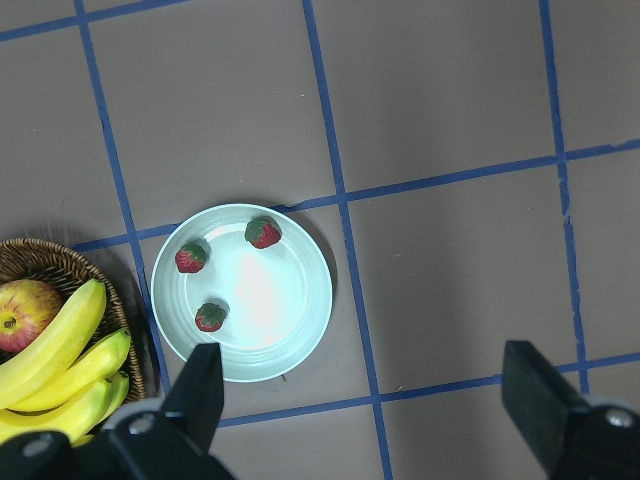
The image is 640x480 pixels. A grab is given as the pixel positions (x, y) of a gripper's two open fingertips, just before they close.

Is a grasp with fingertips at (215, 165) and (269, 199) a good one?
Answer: No

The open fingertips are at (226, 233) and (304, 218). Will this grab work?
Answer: No

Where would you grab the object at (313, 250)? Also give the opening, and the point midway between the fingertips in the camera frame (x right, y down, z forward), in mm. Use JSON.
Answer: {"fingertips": [[167, 227], [217, 266]], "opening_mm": 68, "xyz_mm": [-149, 10, 516]}

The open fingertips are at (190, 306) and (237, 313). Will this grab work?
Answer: Yes

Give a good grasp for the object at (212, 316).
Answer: [[196, 298], [231, 328]]

